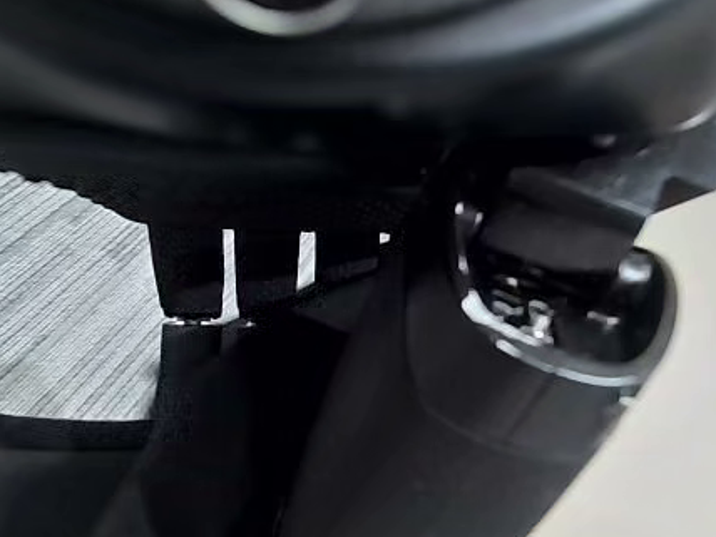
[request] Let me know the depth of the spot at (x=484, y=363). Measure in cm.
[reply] Estimated at 5.2 cm.
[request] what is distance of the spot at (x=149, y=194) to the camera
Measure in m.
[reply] The camera is 0.070 m from the spot at (x=149, y=194).
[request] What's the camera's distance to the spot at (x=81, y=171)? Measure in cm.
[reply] 6.3 cm from the camera.
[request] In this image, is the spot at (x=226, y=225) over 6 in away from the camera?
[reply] no
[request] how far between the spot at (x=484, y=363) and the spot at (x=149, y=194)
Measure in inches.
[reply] Straight line: 1.9 in.
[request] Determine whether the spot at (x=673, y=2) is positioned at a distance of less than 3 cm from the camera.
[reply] no
